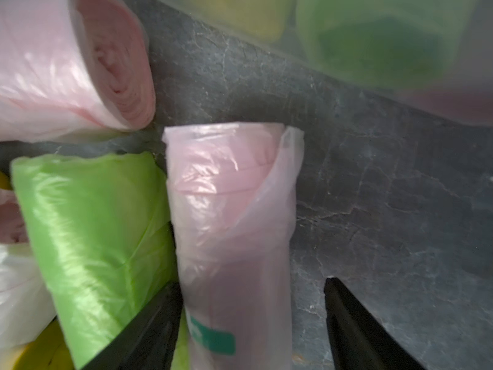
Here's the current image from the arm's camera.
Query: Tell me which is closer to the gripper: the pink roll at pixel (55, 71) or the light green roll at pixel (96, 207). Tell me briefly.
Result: the light green roll
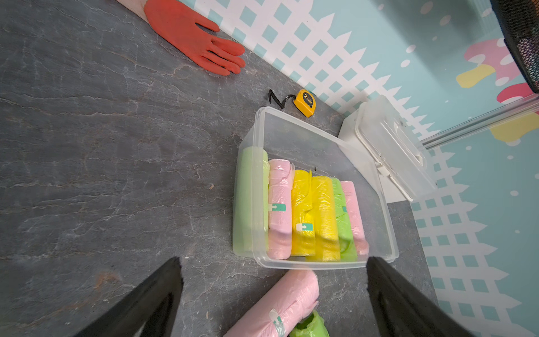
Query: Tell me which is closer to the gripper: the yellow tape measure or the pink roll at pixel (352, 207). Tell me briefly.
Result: the pink roll
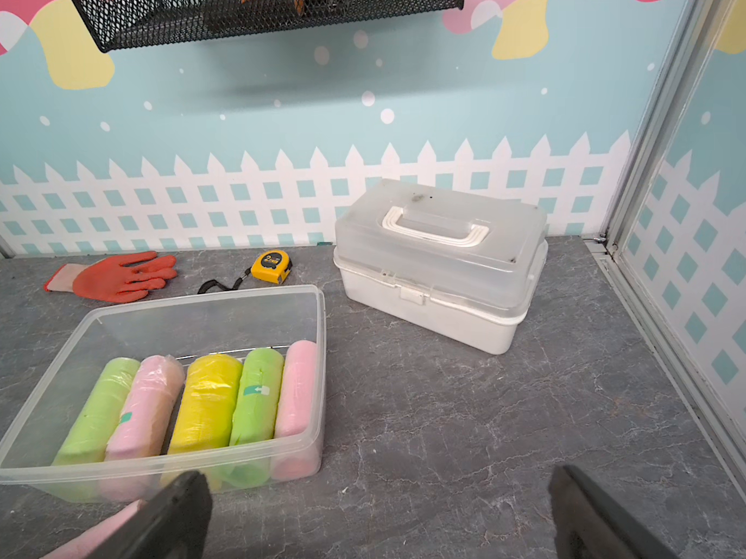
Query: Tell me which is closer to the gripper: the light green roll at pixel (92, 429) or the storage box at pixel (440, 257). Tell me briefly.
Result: the storage box
